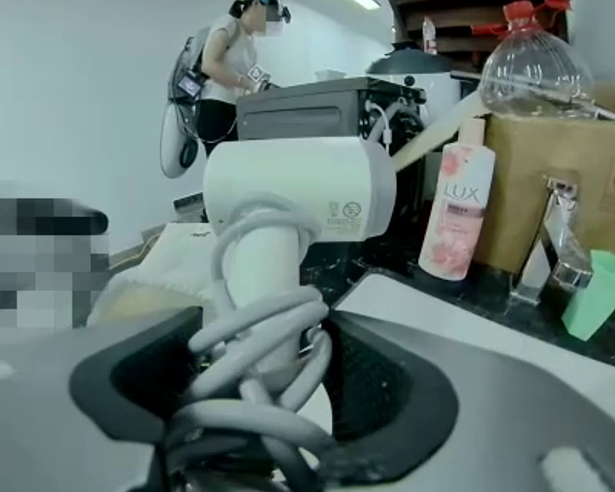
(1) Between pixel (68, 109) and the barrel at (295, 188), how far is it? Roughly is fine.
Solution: 197 centimetres
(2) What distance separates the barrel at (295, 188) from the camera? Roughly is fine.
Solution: 12 centimetres
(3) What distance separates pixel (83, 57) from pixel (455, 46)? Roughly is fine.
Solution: 287 centimetres
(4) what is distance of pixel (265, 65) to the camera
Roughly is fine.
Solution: 194 centimetres
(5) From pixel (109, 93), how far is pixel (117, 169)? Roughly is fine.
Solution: 60 centimetres
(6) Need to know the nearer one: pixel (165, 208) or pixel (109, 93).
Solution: pixel (109, 93)
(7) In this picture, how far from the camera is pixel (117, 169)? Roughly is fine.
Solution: 133 centimetres
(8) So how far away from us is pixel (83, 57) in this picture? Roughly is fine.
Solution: 79 centimetres
